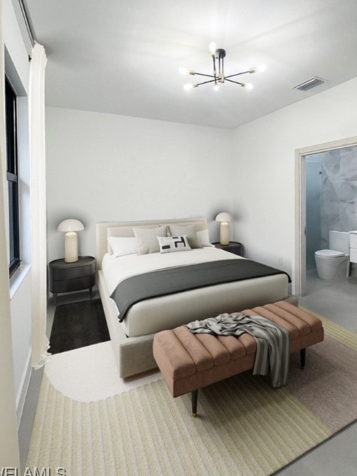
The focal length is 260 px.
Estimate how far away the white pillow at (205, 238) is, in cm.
430.5
